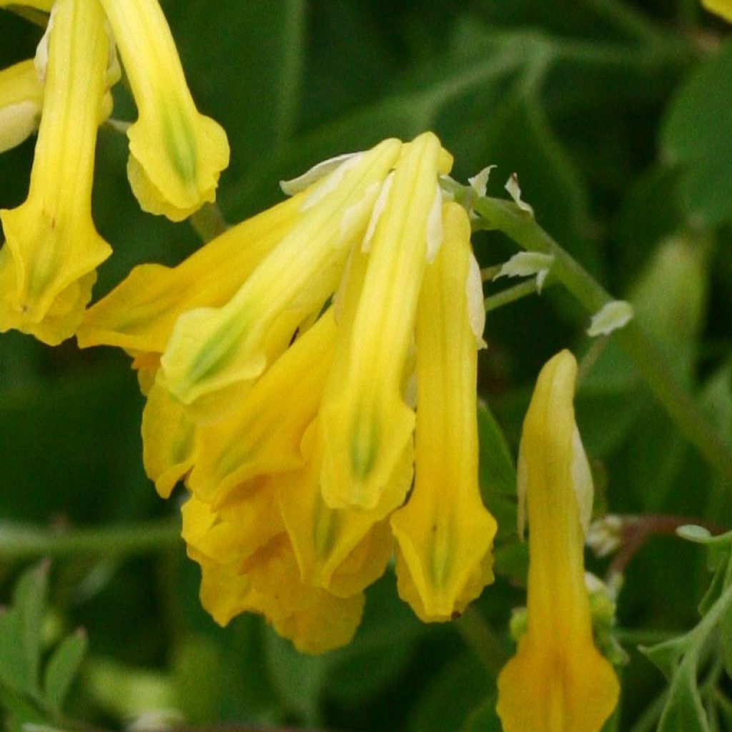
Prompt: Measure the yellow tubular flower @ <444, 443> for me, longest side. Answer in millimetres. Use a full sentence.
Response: Lengthwise, the yellow tubular flower @ <444, 443> comes in at around 16 millimeters.

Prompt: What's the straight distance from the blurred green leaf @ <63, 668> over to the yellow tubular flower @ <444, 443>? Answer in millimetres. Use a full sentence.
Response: The real-world distance between the blurred green leaf @ <63, 668> and the yellow tubular flower @ <444, 443> is approximately 28 millimeters.

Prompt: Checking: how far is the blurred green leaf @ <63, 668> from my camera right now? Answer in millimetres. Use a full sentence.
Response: The blurred green leaf @ <63, 668> appears at a camera distance of 92 millimeters.

